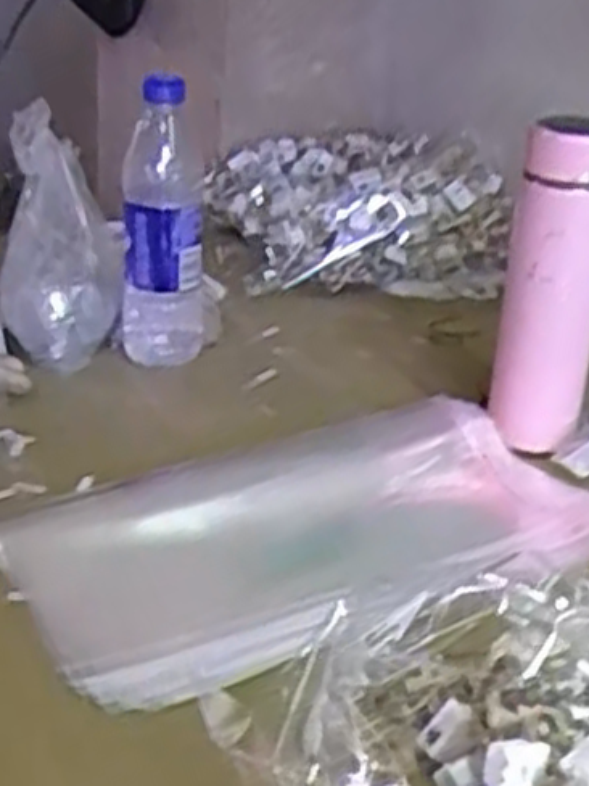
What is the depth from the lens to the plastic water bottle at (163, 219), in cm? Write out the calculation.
Opposite edges: (165, 73), (163, 366)
Actual size parallel to the image plane ≈ 22.6 cm
Apparent size = √((165 − 163)² + (366 − 73)²) = 293 px
Focal length ≈ 1190 px
Depth = focal length × actual size / apparent size = 1190 × 22.6 / 293 = 91.8 cm
